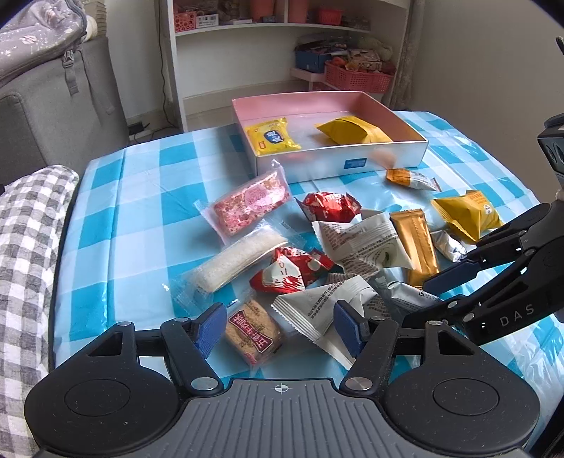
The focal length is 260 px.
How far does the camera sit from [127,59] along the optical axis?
745mm

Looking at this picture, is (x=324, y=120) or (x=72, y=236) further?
(x=324, y=120)

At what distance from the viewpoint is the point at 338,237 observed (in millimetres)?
224

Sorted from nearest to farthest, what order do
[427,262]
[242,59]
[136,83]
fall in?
[427,262] < [136,83] < [242,59]

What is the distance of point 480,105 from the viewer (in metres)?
0.739

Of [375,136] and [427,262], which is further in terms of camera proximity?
[375,136]

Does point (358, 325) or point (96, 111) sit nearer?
point (358, 325)

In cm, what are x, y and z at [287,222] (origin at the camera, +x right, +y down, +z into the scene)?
(0.5, -2.2, 27.2)

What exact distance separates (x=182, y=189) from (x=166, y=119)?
938 millimetres

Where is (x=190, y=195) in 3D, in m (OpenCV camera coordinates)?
(-0.107, -0.057, 0.289)

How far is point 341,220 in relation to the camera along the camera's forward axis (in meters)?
0.262

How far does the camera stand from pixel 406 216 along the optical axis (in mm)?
231

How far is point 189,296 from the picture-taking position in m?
0.201

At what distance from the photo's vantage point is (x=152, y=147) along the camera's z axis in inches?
14.08

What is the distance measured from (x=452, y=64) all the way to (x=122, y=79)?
1.401 m

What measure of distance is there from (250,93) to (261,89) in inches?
2.49

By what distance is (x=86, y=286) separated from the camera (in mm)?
203

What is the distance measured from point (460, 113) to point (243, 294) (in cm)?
119.2

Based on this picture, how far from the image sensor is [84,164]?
0.417m

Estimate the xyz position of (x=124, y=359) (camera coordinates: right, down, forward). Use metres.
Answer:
(-0.048, 0.035, 0.064)

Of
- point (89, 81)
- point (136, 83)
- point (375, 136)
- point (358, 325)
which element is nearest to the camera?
point (358, 325)

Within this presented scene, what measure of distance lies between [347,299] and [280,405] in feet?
0.401

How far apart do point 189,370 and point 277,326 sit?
12.3 cm
